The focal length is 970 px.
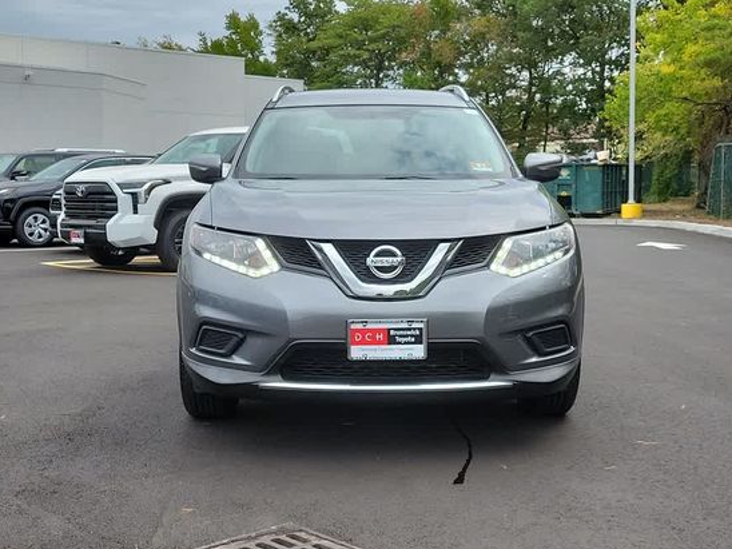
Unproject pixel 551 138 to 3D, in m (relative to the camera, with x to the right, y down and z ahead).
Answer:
(11.32, -8.34, 59.15)

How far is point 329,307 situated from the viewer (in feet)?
13.8

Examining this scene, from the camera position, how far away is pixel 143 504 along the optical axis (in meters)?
3.95

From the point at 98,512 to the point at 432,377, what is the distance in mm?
1508

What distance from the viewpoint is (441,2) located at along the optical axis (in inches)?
2363

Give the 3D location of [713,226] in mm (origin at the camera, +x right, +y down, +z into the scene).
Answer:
(7696, -1064, 21307)

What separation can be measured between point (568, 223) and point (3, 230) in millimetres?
14930

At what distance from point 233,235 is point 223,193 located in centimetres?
53

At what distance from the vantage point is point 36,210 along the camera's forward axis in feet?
58.3

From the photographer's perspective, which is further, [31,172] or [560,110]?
[560,110]

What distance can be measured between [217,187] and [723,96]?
998 inches

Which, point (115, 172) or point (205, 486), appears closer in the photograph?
point (205, 486)

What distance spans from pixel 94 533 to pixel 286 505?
2.47 feet

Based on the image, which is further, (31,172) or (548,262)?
(31,172)

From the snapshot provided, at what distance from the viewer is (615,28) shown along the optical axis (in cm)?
5359

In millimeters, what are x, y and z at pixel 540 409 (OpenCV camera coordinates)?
(920, 712, 5095)

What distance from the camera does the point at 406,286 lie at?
426cm

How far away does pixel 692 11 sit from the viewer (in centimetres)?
2945

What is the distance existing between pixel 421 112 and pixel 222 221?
1.94 m

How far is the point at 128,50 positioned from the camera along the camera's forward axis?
4314 centimetres

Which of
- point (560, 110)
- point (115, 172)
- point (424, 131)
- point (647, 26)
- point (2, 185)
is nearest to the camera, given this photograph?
point (424, 131)

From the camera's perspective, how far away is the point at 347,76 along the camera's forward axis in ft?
211

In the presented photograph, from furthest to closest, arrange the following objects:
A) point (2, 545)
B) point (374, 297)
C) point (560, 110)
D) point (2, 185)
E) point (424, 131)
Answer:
1. point (560, 110)
2. point (2, 185)
3. point (424, 131)
4. point (374, 297)
5. point (2, 545)
